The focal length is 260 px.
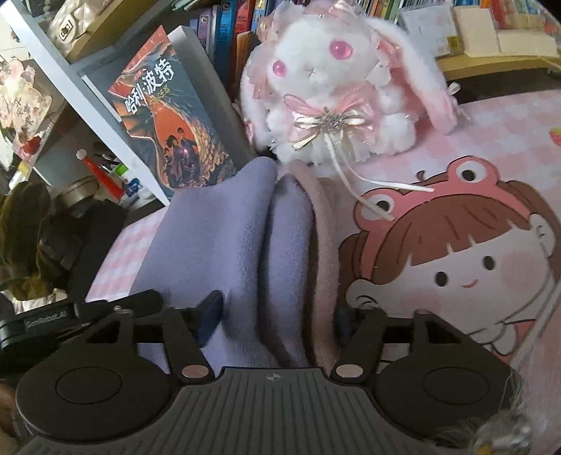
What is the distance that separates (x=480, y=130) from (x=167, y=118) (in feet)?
1.188

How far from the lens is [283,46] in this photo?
0.626ft

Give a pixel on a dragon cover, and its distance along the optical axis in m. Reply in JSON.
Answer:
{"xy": [175, 119], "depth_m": 0.283}

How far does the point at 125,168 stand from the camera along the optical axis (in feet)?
1.536

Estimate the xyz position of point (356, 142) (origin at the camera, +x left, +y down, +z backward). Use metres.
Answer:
(-0.081, -0.086, -0.230)

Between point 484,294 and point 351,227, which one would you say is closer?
point 484,294

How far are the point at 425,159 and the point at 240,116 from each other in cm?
22.1

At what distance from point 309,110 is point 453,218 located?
0.160 meters

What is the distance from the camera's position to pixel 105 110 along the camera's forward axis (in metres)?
0.315

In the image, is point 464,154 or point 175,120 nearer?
point 464,154

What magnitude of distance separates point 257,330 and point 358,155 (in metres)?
0.191

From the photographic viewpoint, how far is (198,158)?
310 millimetres

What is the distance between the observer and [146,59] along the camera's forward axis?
0.241 meters

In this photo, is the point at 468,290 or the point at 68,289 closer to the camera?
the point at 468,290

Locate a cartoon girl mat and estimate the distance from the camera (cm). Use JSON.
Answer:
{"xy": [456, 252], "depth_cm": 14.5}

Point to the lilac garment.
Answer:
[217, 238]

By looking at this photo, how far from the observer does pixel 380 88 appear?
0.188m

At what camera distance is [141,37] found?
14.07 inches

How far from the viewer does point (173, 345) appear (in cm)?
6.8

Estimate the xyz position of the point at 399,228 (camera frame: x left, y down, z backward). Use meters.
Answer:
(-0.097, -0.004, -0.183)
